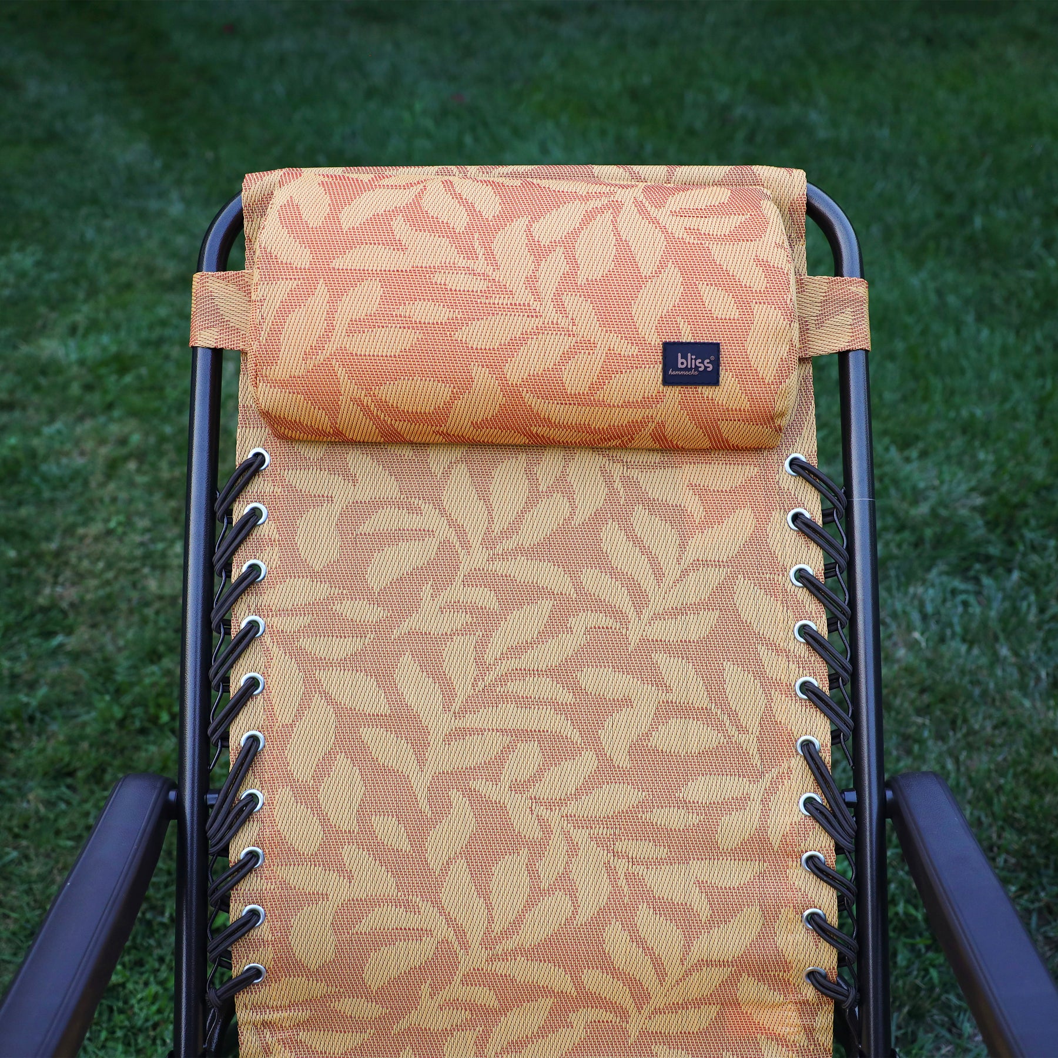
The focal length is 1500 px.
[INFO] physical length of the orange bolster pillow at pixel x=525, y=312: 55 cm
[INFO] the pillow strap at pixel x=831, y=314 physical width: 7 cm
